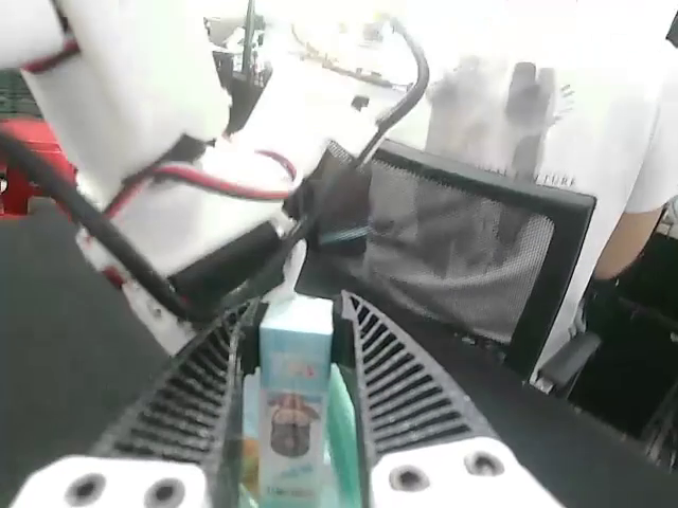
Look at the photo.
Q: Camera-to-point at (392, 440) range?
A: 8.2 centimetres
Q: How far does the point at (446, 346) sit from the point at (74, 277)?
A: 39.6 centimetres
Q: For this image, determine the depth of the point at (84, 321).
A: 43.5 centimetres
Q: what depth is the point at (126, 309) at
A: 46.2 centimetres
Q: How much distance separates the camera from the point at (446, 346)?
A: 52.1 centimetres
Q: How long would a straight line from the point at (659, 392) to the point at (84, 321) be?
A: 141.4 centimetres
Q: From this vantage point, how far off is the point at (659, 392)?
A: 127.6 centimetres
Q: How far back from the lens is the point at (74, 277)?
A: 49.3 centimetres
